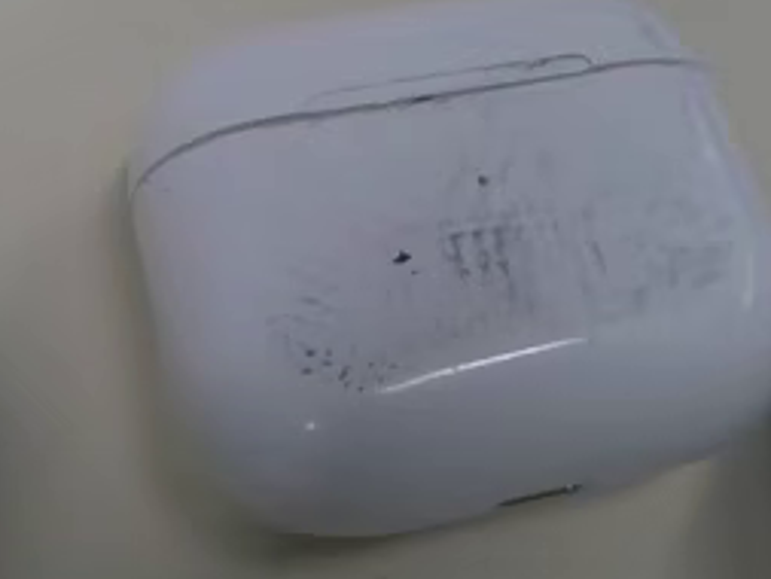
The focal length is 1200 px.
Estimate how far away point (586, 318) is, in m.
0.08
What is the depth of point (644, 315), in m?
0.09
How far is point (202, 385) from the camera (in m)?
0.09
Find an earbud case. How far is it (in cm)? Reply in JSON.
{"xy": [461, 263], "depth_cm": 8.5}
